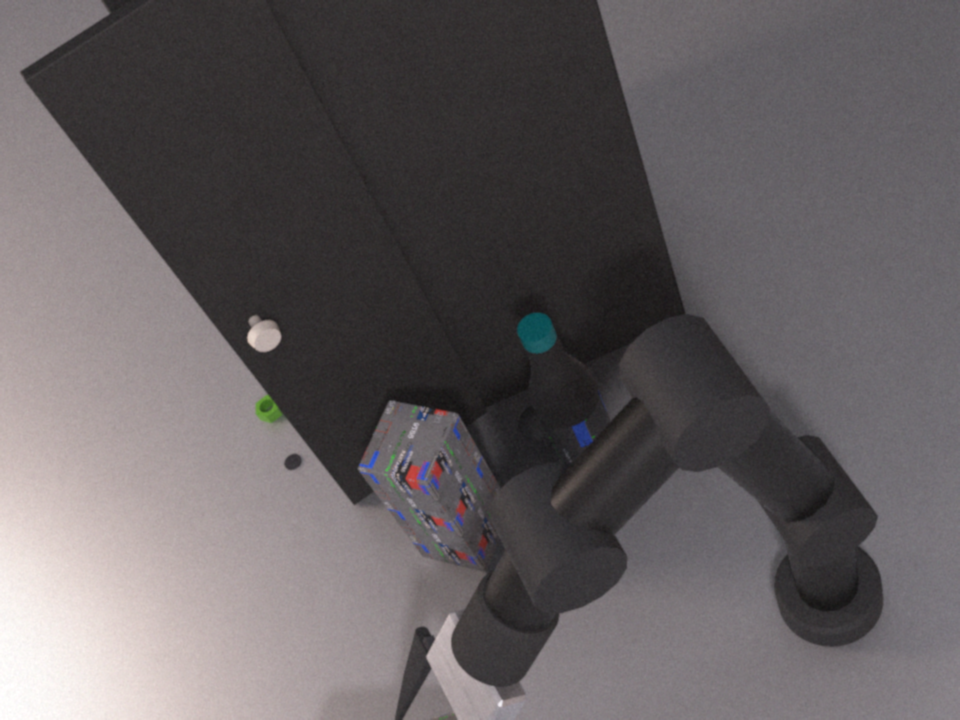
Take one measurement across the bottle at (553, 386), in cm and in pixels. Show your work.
True size ≈ 5.8 cm
Endpoints: (530, 398), (589, 370)
Apparent size = sqrt((589 - 530)^2 + (398 - 370)^2) = 65 px
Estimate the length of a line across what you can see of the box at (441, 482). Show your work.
True size ≈ 9.9 cm
Endpoints: (394, 517), (480, 454)
Apparent size = sqrt((480 - 394)^2 + (517 - 454)^2) = 107 px
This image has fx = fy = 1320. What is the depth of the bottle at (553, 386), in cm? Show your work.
Depth = focal length * true size / apparent size = 1320 * 5.8 / 65 = 117.8 cm
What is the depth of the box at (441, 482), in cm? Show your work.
Depth = focal length * true size / apparent size = 1320 * 9.9 / 107 = 122.1 cm
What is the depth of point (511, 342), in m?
1.31
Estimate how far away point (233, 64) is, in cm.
94.8
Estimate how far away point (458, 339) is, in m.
1.28
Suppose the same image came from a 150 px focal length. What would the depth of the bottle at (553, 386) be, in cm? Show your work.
Depth = focal length * true size / apparent size = 150 * 5.8 / 65 = 13.4 cm
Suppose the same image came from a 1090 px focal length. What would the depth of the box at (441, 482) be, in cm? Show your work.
Depth = focal length * true size / apparent size = 1090 * 9.9 / 107 = 100.9 cm
